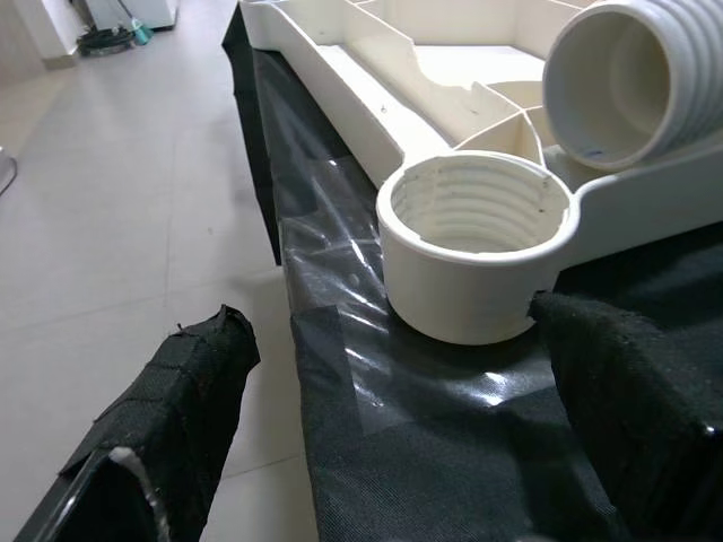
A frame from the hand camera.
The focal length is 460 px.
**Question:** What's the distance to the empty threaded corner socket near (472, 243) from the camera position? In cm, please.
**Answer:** about 17.1 cm

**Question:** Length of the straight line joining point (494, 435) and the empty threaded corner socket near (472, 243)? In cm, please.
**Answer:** about 7.5 cm

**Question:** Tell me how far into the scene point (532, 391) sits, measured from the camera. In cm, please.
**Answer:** about 12.8 cm

